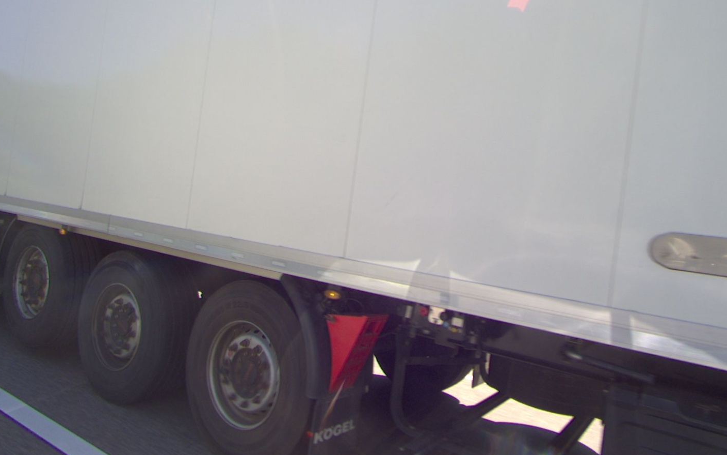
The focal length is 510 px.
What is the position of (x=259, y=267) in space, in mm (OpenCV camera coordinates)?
(-548, 206, 2799)

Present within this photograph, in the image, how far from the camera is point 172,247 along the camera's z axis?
325 cm

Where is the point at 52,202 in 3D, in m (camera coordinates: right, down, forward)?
(-2.31, -0.18, 4.05)

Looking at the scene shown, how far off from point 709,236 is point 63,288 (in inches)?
172

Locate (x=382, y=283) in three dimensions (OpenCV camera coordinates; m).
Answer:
(0.09, 0.25, 2.39)

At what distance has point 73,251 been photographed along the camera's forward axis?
419cm

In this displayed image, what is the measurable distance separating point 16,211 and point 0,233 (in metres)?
0.39

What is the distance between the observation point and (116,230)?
3628mm

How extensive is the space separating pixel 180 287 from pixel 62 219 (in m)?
1.26

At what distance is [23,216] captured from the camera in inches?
175

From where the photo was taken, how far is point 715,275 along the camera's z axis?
161cm

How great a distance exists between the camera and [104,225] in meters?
3.73

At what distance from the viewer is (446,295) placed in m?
2.08

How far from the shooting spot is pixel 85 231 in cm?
386

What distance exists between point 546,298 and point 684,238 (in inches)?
20.7

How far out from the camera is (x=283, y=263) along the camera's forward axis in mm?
2727

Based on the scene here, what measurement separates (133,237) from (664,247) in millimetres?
3133

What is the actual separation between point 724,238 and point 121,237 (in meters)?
3.45
